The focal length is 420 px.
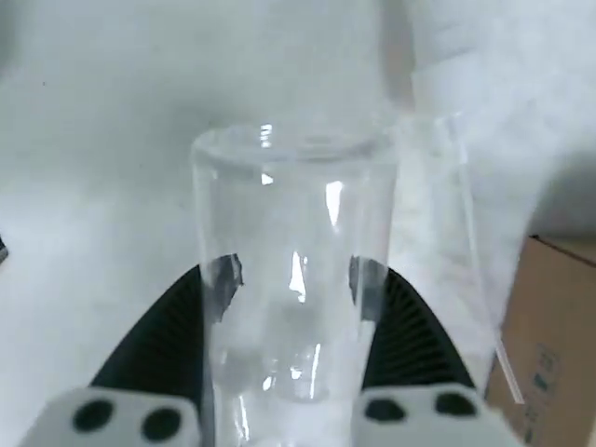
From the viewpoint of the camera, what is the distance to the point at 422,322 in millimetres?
105

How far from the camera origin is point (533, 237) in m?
0.175

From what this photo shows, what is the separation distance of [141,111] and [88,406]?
0.350 ft

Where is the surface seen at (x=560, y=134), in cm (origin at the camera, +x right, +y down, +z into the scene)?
(10.1, -3.6, 16.8)

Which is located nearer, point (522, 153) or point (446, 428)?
point (446, 428)

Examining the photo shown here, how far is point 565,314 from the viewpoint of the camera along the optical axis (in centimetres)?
14.8

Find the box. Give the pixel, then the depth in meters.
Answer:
[559, 344], 0.149 meters

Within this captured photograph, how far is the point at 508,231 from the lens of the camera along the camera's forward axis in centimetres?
17.3

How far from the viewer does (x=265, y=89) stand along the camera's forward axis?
153mm

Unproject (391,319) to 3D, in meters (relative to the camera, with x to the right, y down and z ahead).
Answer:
(0.021, 0.024, 0.106)

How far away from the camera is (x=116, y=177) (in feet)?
0.504

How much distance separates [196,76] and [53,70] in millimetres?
48

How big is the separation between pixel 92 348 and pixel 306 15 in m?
0.150

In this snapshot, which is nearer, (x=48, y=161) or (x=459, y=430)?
(x=459, y=430)

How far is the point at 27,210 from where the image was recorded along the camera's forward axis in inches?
6.01

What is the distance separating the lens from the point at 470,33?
157 mm

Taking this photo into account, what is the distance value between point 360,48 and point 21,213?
0.450 feet

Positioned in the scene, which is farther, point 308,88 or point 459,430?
point 308,88
